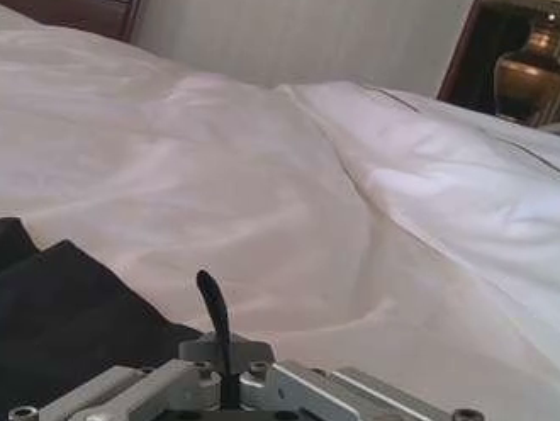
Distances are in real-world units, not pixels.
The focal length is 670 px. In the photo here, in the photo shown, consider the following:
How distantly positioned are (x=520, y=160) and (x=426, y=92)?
2.954 meters

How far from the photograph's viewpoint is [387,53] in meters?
3.427

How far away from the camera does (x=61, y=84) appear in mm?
696

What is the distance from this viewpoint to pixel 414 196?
690 millimetres

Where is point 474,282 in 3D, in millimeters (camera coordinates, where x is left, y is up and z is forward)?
(-136, -51, 495)

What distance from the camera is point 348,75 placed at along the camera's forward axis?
343.5 centimetres

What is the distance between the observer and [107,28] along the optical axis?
109.27 inches

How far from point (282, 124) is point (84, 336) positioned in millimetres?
584

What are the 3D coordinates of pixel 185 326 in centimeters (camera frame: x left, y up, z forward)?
(4.0, -4.9, 28.0)

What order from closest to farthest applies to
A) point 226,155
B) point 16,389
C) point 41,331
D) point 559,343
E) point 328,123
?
point 16,389
point 41,331
point 559,343
point 226,155
point 328,123

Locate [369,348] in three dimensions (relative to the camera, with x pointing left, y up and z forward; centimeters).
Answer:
(-3.9, -6.2, 30.5)

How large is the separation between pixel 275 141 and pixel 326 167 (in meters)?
0.062

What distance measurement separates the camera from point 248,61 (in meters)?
3.364

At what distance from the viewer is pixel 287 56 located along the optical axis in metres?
3.377

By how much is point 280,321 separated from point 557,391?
0.154 metres

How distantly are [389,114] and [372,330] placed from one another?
65.3cm

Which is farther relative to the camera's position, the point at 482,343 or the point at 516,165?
the point at 516,165

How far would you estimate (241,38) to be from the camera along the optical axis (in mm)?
3324

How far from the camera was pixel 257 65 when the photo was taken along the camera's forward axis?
337.4 cm

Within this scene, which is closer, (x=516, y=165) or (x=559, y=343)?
(x=559, y=343)

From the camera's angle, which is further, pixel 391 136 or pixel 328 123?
pixel 328 123

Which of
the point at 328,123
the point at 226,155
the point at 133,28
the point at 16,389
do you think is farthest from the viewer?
the point at 133,28

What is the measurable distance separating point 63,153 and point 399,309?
26.0 cm
